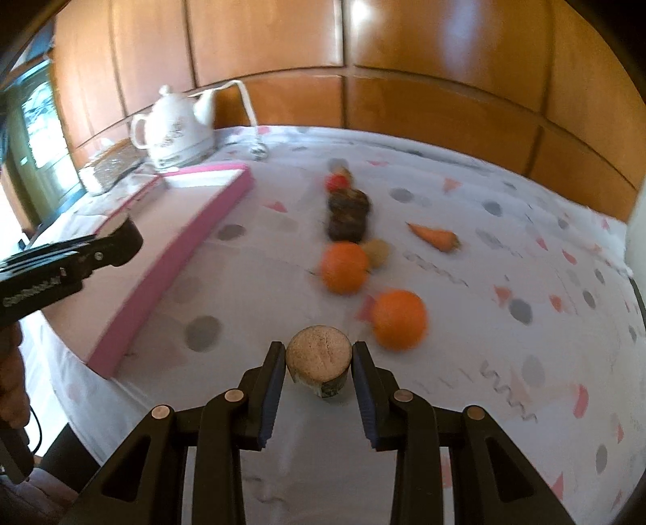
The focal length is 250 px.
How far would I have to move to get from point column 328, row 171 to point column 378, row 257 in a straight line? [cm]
Approximately 18.5 cm.
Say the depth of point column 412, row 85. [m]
Roughly 0.314 m.
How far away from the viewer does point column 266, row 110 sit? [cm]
Maybe 43.8 cm.
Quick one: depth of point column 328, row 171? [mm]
It's roughly 325 mm from the lens.
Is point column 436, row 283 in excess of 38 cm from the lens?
No
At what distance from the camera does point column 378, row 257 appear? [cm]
It's 20.3 cm away.
